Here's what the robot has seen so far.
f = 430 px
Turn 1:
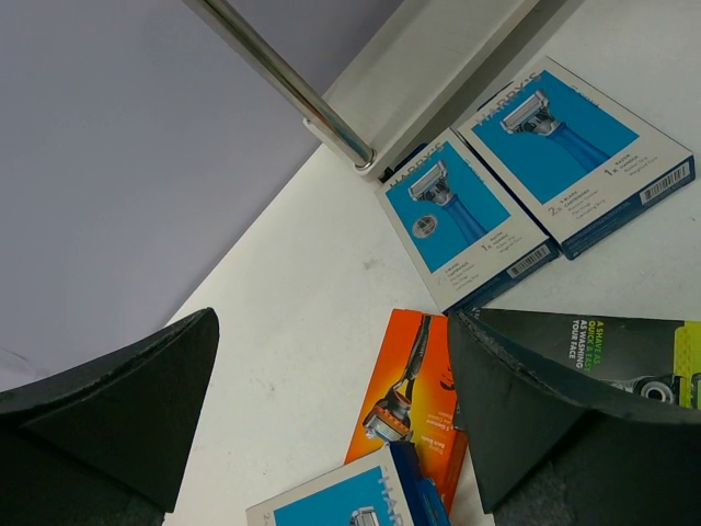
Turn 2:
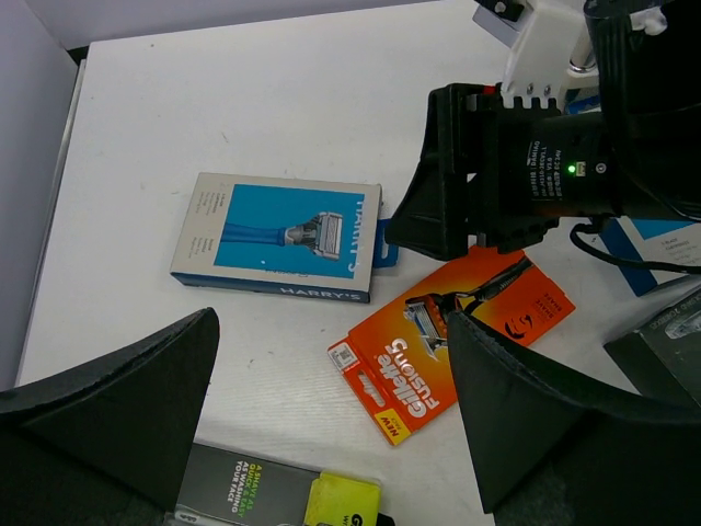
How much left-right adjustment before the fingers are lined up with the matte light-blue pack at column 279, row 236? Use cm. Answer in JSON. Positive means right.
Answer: {"right_cm": -6}
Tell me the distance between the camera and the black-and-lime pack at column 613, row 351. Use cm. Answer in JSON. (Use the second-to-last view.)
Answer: {"estimate_cm": 28}
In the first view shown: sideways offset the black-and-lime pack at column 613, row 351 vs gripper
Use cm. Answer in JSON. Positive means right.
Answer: {"right_cm": 18}
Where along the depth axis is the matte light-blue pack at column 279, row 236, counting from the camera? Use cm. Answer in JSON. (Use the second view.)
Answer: {"estimate_cm": 41}
